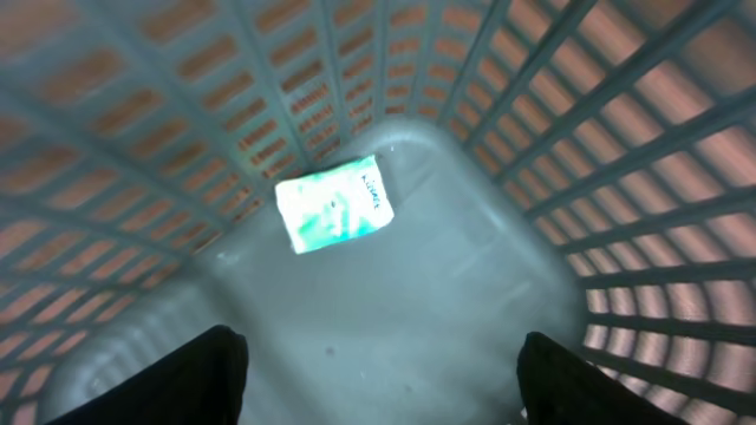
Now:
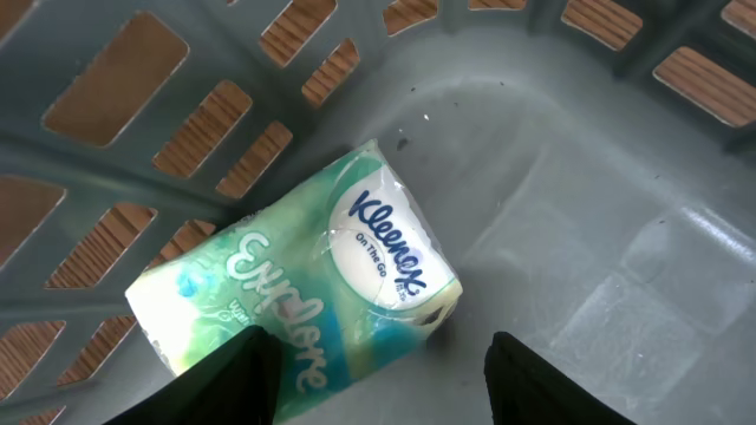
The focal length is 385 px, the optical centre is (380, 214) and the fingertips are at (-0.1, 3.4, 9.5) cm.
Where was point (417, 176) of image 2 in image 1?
[384, 171]
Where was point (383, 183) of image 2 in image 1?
[373, 171]
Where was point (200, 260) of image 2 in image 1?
[306, 182]
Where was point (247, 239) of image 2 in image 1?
[325, 178]
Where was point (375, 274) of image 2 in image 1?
[367, 199]
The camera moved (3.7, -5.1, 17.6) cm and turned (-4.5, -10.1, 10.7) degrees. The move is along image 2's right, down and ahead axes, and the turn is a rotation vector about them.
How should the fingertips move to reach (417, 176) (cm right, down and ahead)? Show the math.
Match in image 1: (384, 171)
Lens distortion: small
Corrected for the turn = (384, 171) rotated by (4.5, 10.1, -10.7) degrees = (442, 133)
Parallax in y = 133 - 176 = -43 px
Pixels from centre = 133 - 214 = -81 px
Depth = (focal length * move down - pixels from centre * move ahead) / parallax = (385 * (-5.1) - (-81) * 17.6) / (-43) = (-1963.5 - (-1425.6)) / (-43) = -537.9 / (-43) = 12.5 cm
Right of the camera = (x - centre x) * depth / focal length = (417 - 380) * 12.5 / 385 = 1.2 cm
Down from the camera = (y - centre y) * depth / focal length = (176 - 214) * 12.5 / 385 = -1.2 cm
From the fingertips = (right, down, depth) - fingertips = (1.2, -1.2, 12.5) - (-0.1, 3.4, 9.5) = (1.3, -4.6, 3.0) cm
Between the fingers? no
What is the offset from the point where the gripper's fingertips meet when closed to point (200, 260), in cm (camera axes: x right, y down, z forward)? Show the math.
Match in image 1: (306, 182)
Lens distortion: small
Corrected for the turn = (306, 182) rotated by (4.5, 10.1, -10.7) degrees = (367, 160)
Parallax in x = 367 - 200 = 167 px
Pixels from centre = 367 - 380 = -13 px
Depth = (focal length * move right - pixels from centre * move ahead) / parallax = (385 * 3.7 - (-13) * 17.6) / 167 = (1424.5 - (-228.8)) / 167 = 1653.3 / 167 = 9.9 cm
Right of the camera = (x - centre x) * depth / focal length = (200 - 380) * 9.9 / 385 = -4.6 cm
Down from the camera = (y - centre y) * depth / focal length = (260 - 214) * 9.9 / 385 = 1.2 cm
From the fingertips = (right, down, depth) - fingertips = (-4.6, 1.2, 9.9) - (-0.1, 3.4, 9.5) = (-4.5, -2.2, 0.4) cm
Between the fingers? maybe
